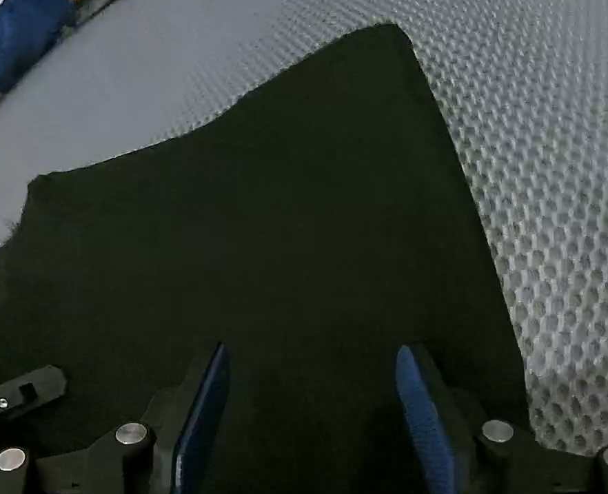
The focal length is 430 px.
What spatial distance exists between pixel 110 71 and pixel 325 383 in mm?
325

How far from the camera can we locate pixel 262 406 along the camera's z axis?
0.133 m

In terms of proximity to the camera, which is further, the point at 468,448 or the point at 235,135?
the point at 235,135

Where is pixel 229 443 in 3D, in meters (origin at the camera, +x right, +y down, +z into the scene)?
(-0.026, 0.067, 0.134)

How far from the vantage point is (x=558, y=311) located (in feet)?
0.369

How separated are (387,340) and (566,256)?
6.3 cm

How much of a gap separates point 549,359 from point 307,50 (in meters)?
0.182

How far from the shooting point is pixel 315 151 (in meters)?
0.165

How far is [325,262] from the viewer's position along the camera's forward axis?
143 mm

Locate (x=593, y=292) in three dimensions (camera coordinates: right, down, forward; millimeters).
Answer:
(89, 14, 109)

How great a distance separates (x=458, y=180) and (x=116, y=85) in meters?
0.284

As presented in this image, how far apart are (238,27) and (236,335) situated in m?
0.200

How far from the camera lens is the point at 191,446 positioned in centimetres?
7.8

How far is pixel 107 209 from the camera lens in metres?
0.222

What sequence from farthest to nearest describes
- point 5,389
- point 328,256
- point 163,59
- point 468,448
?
point 163,59, point 5,389, point 328,256, point 468,448

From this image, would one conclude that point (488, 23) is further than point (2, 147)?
No

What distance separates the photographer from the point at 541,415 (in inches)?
4.09

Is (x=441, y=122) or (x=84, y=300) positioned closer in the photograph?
(x=441, y=122)

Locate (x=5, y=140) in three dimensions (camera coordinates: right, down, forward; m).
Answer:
(-0.374, -0.132, 0.426)

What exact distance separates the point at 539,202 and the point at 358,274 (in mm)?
66

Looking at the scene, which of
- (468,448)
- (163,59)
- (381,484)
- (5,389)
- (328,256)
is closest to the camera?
(468,448)

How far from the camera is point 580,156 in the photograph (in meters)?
0.123

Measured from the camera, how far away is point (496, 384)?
0.359 ft
